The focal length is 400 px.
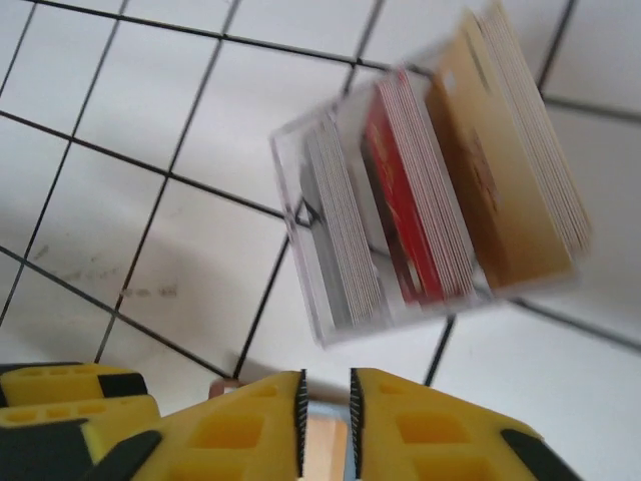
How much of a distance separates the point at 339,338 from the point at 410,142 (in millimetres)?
114

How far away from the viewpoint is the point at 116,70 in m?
0.29

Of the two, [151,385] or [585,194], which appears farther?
[151,385]

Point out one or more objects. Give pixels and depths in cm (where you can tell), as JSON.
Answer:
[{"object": "holder", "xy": [348, 323], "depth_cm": 16.3}, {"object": "credit cards", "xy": [411, 190], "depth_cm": 14.4}, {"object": "clear tray", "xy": [292, 205]}]

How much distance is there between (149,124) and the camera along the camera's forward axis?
27.7 cm

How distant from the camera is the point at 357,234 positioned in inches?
6.34

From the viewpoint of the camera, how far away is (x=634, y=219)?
178 millimetres

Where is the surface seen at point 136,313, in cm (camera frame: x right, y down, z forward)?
(-12.1, 4.5, 26.0)

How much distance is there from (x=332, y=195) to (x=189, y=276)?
0.419 feet

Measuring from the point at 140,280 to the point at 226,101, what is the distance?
0.13 meters

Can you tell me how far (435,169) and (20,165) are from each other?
33.2cm

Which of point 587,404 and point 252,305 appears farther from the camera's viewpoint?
point 252,305

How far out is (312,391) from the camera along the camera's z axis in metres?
0.21

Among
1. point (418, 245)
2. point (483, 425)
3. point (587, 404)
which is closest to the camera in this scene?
point (483, 425)

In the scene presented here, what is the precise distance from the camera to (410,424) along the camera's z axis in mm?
70

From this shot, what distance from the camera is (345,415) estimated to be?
196 millimetres

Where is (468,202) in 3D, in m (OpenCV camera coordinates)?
(0.061, -0.017, 0.163)

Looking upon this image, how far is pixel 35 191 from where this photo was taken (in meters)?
0.30
